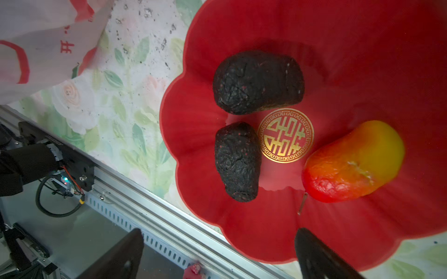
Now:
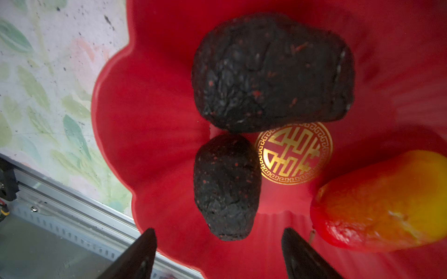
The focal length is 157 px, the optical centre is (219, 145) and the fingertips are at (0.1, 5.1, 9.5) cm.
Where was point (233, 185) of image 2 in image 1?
[238, 146]
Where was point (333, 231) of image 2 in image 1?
[314, 185]
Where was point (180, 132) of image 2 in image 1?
[207, 125]
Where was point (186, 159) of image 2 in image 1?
[210, 144]
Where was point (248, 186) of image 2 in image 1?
[247, 147]
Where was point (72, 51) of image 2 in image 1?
[144, 84]
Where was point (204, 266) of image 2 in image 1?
[223, 225]
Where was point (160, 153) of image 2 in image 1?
[196, 137]
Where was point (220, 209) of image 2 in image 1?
[231, 165]
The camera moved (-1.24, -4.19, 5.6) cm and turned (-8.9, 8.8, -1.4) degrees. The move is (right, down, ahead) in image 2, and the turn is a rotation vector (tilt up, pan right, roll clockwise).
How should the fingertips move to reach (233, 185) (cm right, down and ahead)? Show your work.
In image 1: (238, 146)
Lens distortion: small
Corrected for the turn = (238, 146) rotated by (8.9, -8.8, 1.4) degrees = (214, 122)
Disparity in y = 122 - 185 = -63 px
Pixels from centre = 122 - 145 = -23 px
Depth = (focal length * move down - pixels from centre * move ahead) / disparity = (157 * (-4.19) - (-23) * 5.6) / (-63) = (-657.83 - (-128.8)) / (-63) = -529.03 / (-63) = 8.4 cm
Right of the camera = (x - centre x) * depth / focal length = (233 - 219) * 8.4 / 157 = 0.7 cm
Down from the camera = (y - centre y) * depth / focal length = (185 - 145) * 8.4 / 157 = 2.1 cm
From the fingertips = (right, down, depth) - fingertips = (0.7, 2.1, 8.4) - (0.1, 5.1, 9.5) = (0.6, -3.0, -1.1) cm
Would closing now pinch that exact spot? no
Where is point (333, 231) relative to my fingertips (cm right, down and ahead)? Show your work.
In image 1: (314, 185)
Lens distortion: small
Corrected for the turn = (314, 185) rotated by (8.9, -8.8, 1.4) degrees = (281, 160)
Disparity in y = 160 - 231 = -71 px
Pixels from centre = 160 - 145 = 15 px
Depth = (focal length * move down - pixels from centre * move ahead) / disparity = (157 * (-4.19) - 15 * 5.6) / (-71) = (-657.83 - 84) / (-71) = -741.83 / (-71) = 10.4 cm
Right of the camera: about 7.5 cm
Down from the camera: about 5.3 cm
From the fingertips = (right, down, depth) - fingertips = (7.5, 5.3, 10.4) - (0.1, 5.1, 9.5) = (7.4, 0.2, 0.9) cm
Would closing now pinch that exact spot? no
